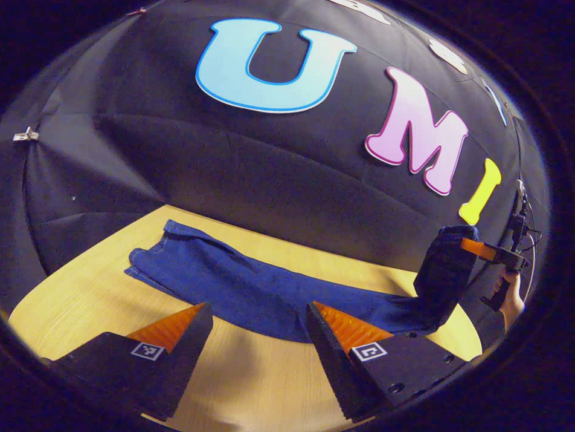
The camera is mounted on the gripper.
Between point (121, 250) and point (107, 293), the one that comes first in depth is point (107, 293).
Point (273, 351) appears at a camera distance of 21.3 centimetres.
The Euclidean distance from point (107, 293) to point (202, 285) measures 16.9 centimetres.
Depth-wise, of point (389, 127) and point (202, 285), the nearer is point (202, 285).
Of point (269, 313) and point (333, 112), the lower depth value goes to point (269, 313).
